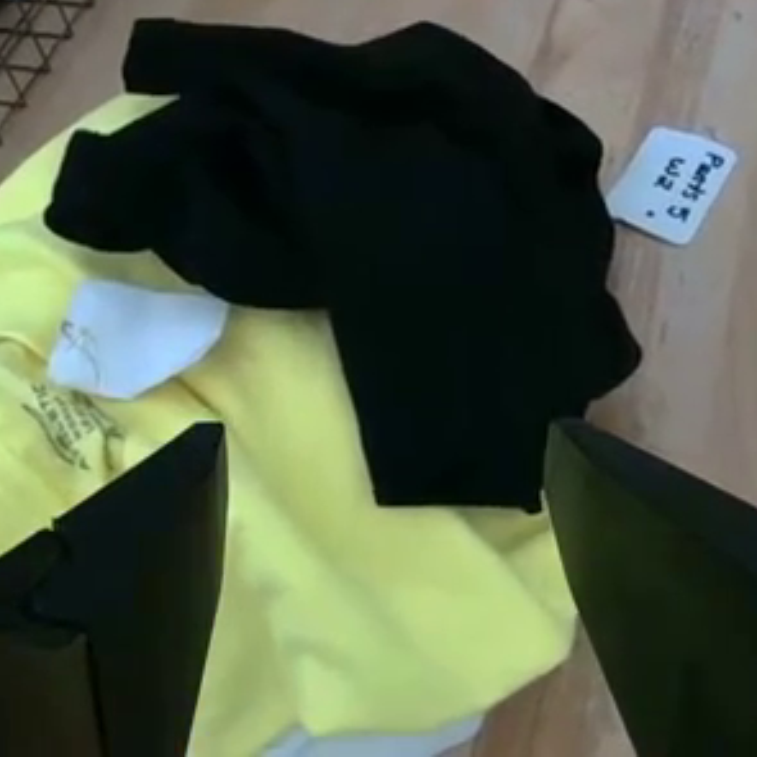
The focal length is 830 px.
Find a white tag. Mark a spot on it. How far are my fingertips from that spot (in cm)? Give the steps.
Where the fingertips would meet: pixel (381, 449), depth ≈ 11.0 cm
White tag: pixel (676, 186), depth ≈ 31.8 cm
Forward = object depth − fingertip depth = 31.8 − 11.0 = 20.8 cm
Right of the fingertips ≈ 13.3 cm
Down from the fingertips ≈ -6.4 cm
Distance = √(forward² + right² + down²) = √(20.8² + 13.3² + (-6.4)²) = 25.5 cm
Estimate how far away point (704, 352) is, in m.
0.284
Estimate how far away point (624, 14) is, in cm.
36.9
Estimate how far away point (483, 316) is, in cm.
21.4
